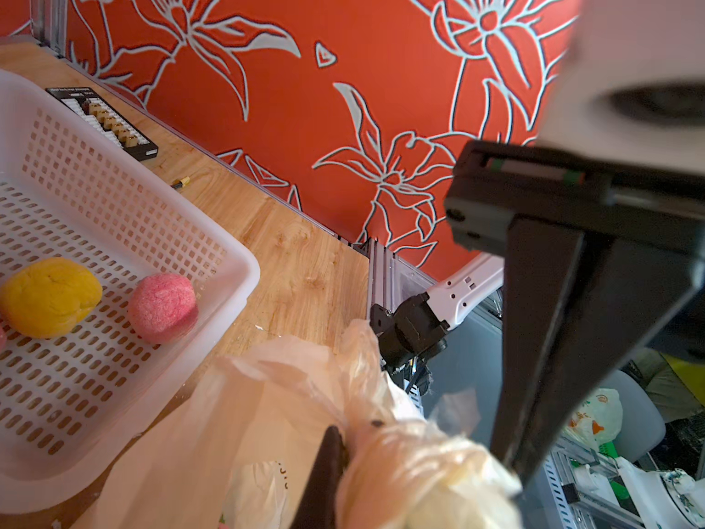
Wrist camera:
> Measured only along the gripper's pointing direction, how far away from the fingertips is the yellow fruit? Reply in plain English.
The axial distance from the jaws to the yellow fruit is 16.6 centimetres.
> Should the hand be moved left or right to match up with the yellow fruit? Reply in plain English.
Relative to the gripper, the yellow fruit is on the left.
